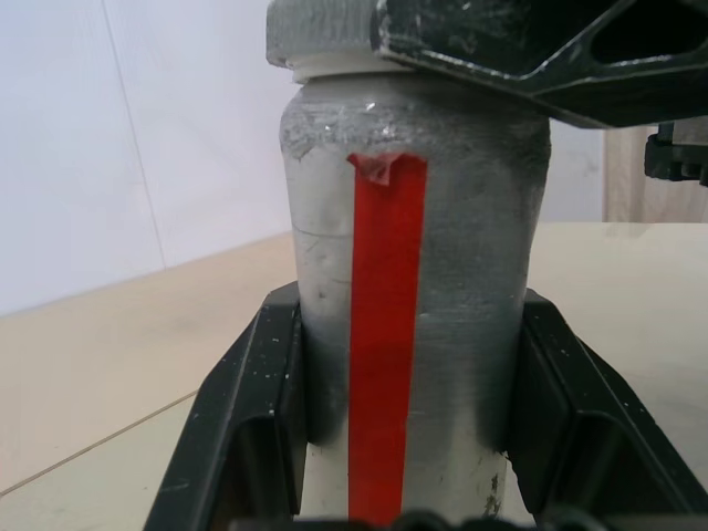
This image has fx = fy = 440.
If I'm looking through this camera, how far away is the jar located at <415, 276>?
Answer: about 0.061 meters
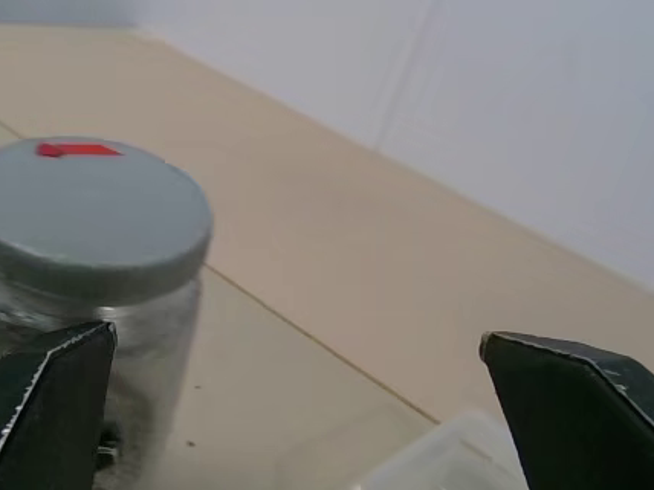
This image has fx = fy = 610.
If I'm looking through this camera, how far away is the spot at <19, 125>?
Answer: about 0.462 meters
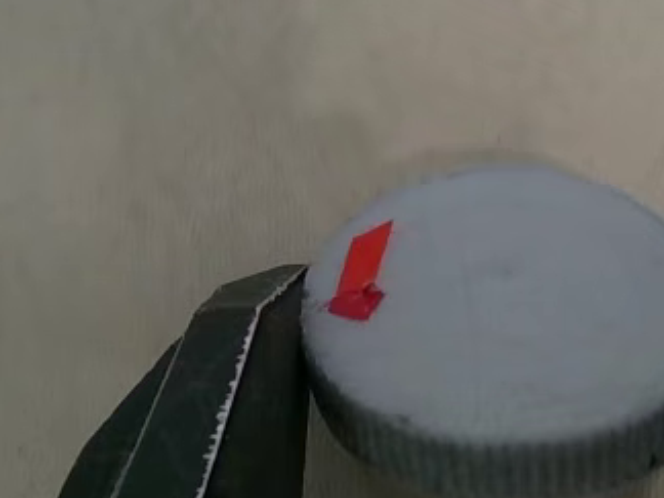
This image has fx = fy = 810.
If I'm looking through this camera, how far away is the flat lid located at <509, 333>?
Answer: about 0.083 meters
